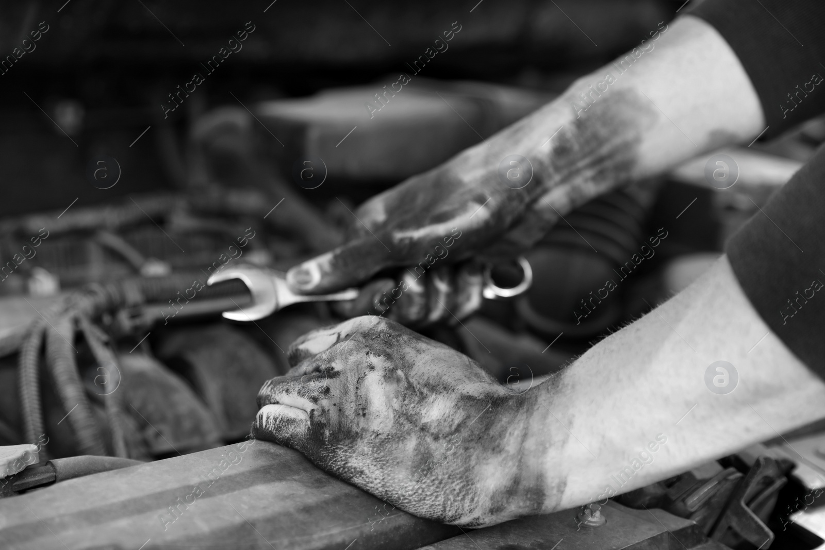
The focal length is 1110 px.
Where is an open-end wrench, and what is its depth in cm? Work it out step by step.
Location: (283, 297)
Edges: (209, 284), (530, 282)
Size in the image = √((530 − 209)² + (284 − 282)²) = 321 px
Actual size ≈ 21.0 cm
Distance from the camera = focal length × actual size ÷ size in the image = 1110 × 21.0 ÷ 321 = 72.6 cm
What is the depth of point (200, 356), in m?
0.816
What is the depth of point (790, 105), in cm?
71.3
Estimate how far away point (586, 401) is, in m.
0.548
